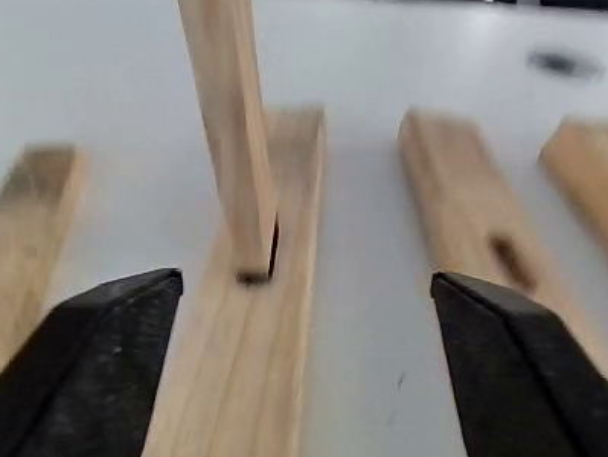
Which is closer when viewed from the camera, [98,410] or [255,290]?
[98,410]

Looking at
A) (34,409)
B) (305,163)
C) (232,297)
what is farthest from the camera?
(305,163)

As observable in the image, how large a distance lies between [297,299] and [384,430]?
1.79 inches

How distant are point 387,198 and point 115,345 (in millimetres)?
161

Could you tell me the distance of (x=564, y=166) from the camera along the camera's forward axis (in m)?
0.227

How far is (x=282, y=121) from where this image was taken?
214 mm

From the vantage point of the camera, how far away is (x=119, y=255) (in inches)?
7.06

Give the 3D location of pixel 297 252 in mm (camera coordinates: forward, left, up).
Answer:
(151, 2, -8)

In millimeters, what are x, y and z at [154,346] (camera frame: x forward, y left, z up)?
(84, 27, -22)

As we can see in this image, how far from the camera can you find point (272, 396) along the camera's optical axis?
0.381 ft

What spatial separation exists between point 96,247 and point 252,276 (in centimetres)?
7.6

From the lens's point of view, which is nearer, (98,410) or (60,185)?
(98,410)

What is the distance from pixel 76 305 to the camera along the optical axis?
0.073 m

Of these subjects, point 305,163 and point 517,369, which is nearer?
point 517,369

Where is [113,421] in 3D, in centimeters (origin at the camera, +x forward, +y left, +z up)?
(6.9, 2.8, -2.9)

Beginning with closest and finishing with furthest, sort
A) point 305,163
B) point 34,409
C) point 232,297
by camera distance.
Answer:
point 34,409 < point 232,297 < point 305,163

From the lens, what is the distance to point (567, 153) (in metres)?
0.226

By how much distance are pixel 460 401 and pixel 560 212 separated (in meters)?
0.166

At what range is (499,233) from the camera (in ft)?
0.564

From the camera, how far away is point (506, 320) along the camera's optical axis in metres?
0.068

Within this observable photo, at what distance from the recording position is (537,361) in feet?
0.198

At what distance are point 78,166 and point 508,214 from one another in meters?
0.182

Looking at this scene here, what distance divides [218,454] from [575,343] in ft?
0.266
